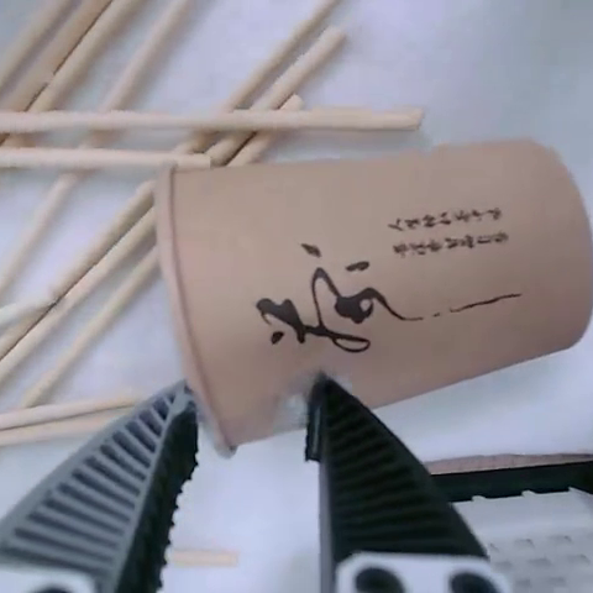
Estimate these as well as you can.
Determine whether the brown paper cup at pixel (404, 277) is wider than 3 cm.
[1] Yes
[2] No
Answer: 1
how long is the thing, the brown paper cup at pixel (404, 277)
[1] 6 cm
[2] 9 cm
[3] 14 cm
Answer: 2
